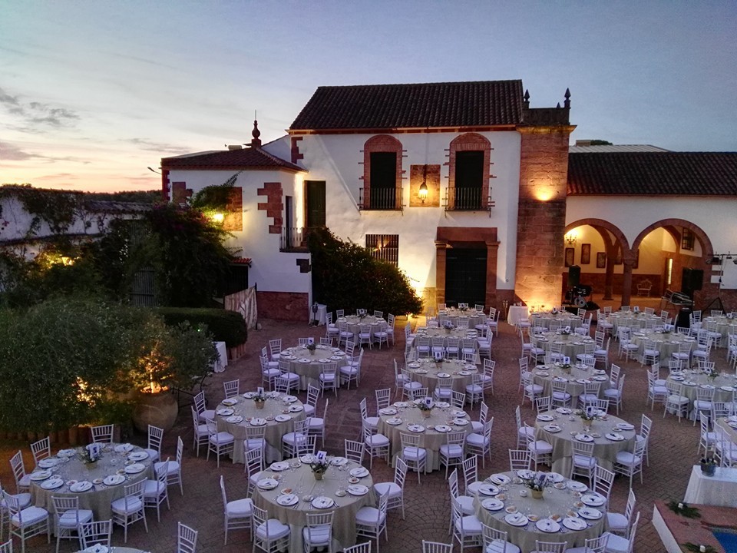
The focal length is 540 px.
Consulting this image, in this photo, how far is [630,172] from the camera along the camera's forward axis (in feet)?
75.4

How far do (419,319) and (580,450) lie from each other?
12.6m

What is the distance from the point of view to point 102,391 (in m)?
9.39

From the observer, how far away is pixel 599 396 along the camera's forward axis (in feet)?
39.9

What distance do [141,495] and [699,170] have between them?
23.9 m

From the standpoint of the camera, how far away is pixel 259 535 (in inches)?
264

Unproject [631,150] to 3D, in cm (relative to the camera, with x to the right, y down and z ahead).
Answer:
(1299, -620, 2673)

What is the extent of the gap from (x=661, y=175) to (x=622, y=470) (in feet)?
57.5

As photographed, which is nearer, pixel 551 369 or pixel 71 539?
pixel 71 539

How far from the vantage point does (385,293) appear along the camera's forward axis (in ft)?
66.8

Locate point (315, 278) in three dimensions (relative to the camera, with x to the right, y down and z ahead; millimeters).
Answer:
(-2009, 73, 20672)

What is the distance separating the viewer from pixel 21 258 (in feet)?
45.1

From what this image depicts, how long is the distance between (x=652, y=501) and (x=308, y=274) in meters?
13.9

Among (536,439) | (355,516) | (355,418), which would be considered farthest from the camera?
(355,418)

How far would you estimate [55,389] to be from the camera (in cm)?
872

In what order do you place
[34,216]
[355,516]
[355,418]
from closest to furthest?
[355,516], [355,418], [34,216]

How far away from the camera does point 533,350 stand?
49.9 feet

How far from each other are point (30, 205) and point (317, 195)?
10620mm

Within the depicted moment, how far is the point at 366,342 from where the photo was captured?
693 inches

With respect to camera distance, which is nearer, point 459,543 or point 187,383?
point 459,543

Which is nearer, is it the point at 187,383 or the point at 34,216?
the point at 187,383

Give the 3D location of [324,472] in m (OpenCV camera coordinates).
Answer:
(-0.61, 2.70, 7.46)

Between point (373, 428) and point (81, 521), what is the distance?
16.1 feet
